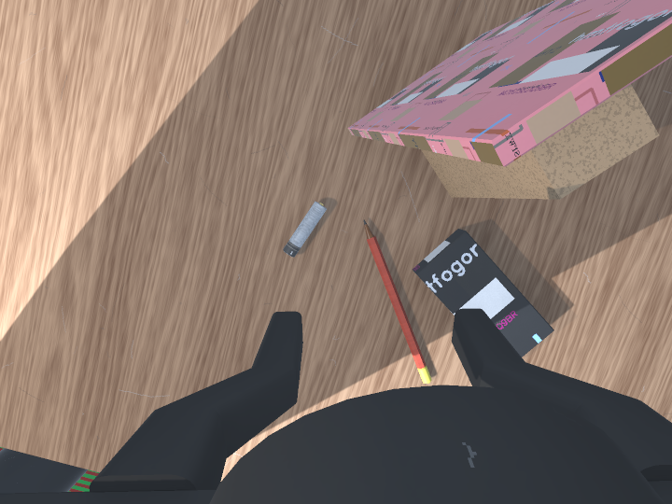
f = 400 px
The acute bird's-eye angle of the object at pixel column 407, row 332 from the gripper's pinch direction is 69°.
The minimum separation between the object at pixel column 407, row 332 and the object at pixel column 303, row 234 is 3 cm.
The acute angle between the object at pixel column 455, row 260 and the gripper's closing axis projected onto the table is 48°.
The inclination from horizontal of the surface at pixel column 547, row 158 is 0°.
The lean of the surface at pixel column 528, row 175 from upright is 0°.
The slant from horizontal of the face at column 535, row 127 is 12°.
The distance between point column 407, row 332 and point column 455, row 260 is 7 cm.
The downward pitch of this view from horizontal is 82°.
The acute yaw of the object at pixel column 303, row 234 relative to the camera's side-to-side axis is 56°.
